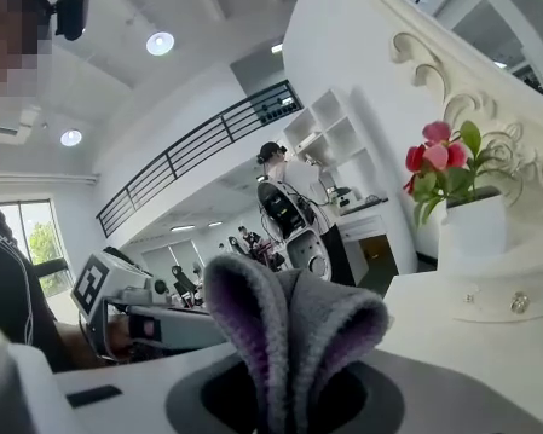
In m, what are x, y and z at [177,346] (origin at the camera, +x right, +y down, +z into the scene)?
(-0.084, 0.107, 0.124)

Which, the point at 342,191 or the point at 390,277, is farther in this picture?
the point at 342,191

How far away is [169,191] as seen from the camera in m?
3.795

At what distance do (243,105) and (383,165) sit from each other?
3254 millimetres

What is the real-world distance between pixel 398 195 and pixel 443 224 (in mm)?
1637

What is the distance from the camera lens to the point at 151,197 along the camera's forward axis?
3.868 metres

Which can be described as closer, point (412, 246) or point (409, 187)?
point (409, 187)

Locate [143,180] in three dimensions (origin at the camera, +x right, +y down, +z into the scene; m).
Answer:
(-2.990, -0.919, 3.883)

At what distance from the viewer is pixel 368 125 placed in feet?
5.145

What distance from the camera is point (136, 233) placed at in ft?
12.977

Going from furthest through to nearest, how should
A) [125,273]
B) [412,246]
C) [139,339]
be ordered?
1. [412,246]
2. [125,273]
3. [139,339]

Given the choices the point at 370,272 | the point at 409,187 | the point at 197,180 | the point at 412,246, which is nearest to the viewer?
the point at 409,187

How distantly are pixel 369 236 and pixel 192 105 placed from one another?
173.83 inches

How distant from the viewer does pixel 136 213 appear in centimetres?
394.9

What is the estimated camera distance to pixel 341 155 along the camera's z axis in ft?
5.512

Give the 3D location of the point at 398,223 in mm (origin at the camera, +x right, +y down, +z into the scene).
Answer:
(1089, 23, 1362)

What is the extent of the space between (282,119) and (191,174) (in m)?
2.116

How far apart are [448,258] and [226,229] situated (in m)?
5.652

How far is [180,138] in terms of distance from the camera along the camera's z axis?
3772 millimetres

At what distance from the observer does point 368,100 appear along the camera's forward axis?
1.410 metres

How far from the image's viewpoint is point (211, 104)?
12.201 ft

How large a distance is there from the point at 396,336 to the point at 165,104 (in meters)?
5.354

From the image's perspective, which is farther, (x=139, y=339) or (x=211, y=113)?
(x=211, y=113)
